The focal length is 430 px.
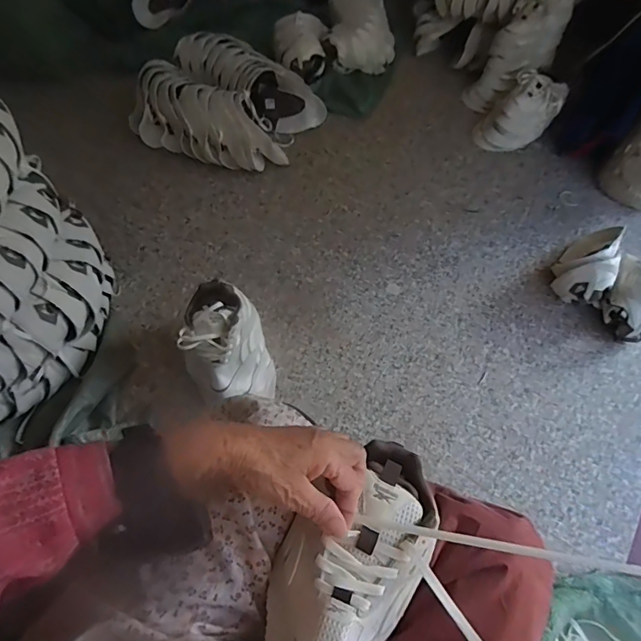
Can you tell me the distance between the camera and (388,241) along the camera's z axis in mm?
1097

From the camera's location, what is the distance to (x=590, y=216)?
1.172 metres

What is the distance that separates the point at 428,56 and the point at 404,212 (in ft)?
2.397

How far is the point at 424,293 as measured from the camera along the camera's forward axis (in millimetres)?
1026

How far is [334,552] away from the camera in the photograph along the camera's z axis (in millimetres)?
363

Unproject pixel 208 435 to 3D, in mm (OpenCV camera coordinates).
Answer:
(-81, 83, 314)

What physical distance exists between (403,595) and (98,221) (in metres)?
1.056

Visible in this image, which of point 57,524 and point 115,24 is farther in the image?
point 115,24

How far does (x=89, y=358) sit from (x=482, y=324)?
85.0 centimetres

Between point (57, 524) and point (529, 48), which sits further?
point (529, 48)

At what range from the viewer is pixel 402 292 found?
1023 mm

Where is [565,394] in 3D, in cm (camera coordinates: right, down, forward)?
(52.2, 15.7, 92.2)

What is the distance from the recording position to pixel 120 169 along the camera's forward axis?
1160 millimetres

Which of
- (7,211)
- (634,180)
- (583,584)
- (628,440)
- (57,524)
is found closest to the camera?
(57,524)

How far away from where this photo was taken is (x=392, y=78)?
1433 mm

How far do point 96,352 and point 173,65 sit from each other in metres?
0.857

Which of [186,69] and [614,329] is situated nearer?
[614,329]

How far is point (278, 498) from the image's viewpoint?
0.325m

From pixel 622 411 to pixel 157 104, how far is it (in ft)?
4.401

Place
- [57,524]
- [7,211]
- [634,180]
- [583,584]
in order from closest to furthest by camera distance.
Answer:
1. [57,524]
2. [7,211]
3. [583,584]
4. [634,180]

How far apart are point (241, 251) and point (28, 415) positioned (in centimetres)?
55.6

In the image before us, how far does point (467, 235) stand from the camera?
111.8cm

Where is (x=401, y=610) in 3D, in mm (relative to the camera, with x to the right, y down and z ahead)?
(70, 253, 378)
